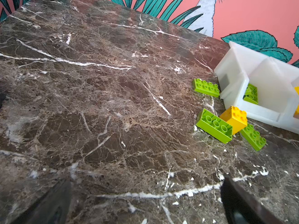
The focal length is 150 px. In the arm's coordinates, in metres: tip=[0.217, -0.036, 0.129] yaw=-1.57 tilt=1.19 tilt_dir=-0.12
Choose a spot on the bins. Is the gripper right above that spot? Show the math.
Bins: pixel (261, 111)
Going straight down, the gripper lands at: (112, 212)
Gap right in the image ≈ 0.285 m
Gap up in the image ≈ 0.166 m
Image right, in the arm's axes = (cos(yaw), sin(yaw)) = (cos(-1.57), sin(-1.57)) = (0.001, -1.000)
Image up, in the arm's axes = (-sin(yaw), cos(yaw)) = (1.000, 0.001)
Move = gap right × image right + gap up × image up = 0.285 × (0.001, -1.000) + 0.166 × (1.000, 0.001) = (0.166, -0.285) m
New position = tip + move = (0.217, -0.036) + (0.166, -0.285) = (0.383, -0.321) m
Distance to move = √(0.166² + (-0.285)²) = 0.330 m
Lined up (within 0.02 m)? 0.330 ≥ 0.02, so no
